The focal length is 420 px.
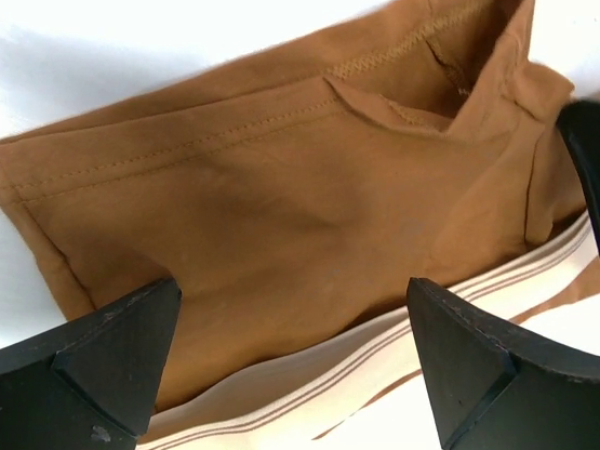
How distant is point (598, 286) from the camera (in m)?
0.245

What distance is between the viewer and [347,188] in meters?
0.158

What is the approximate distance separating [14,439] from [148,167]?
0.080 meters

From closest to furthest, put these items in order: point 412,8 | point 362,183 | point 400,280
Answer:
point 412,8, point 362,183, point 400,280

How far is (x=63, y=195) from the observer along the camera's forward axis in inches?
4.84

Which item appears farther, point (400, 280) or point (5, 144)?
point (400, 280)

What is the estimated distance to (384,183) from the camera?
16.1cm

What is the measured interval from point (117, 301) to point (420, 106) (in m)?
0.120

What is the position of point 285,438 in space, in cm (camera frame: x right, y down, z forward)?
(-0.6, 9.3, 18.0)

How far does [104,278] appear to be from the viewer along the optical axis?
5.48 inches

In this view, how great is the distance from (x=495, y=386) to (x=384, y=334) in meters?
0.102

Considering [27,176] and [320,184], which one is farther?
[320,184]

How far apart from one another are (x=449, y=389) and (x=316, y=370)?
7.7 centimetres

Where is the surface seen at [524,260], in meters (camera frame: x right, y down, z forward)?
(0.107, 0.017, 0.198)

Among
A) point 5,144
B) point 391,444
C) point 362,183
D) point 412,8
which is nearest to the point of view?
point 5,144

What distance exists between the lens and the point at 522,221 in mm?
198

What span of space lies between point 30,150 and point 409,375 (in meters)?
0.189

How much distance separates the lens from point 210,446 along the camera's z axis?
0.554ft

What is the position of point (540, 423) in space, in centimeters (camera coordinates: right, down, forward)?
(3.8, 3.2, 6.5)

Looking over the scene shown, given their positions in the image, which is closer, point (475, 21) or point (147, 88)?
point (147, 88)

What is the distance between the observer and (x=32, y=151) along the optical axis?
0.117m

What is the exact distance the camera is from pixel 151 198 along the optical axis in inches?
5.25
